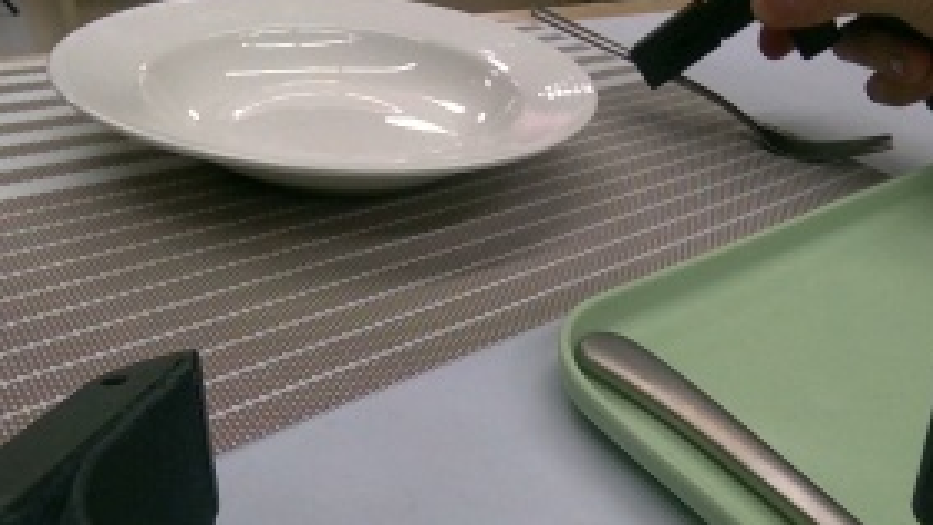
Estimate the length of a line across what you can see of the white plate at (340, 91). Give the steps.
True size: about 19.6 cm
Edges: (61, 93), (592, 93)
Apparent size = 592 - 61 = 531 px
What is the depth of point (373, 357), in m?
0.207
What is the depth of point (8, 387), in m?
0.182
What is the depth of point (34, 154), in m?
0.278
